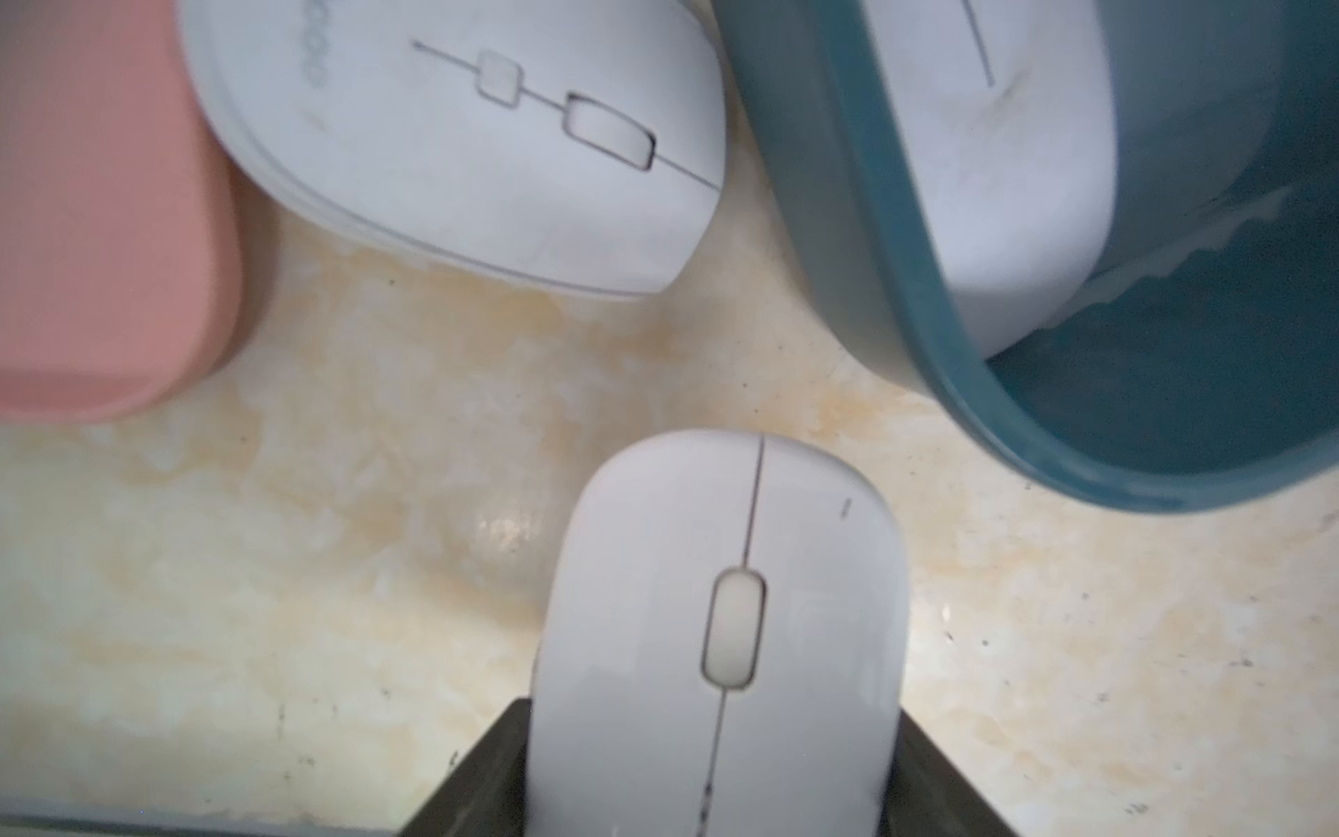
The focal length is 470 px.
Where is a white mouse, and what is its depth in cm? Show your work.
Position in the image: (722, 652)
Endpoints: (544, 630), (905, 646)
Size in the image = sqrt((905 - 544)**2 + (646 - 630)**2) = 361 px
Actual size ~ 5.6 cm
Depth = focal length * actual size / size in the image = 470 * 5.6 / 361 = 7.3 cm
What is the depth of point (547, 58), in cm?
7.8
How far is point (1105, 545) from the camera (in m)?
0.140
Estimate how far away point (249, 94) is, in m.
0.072
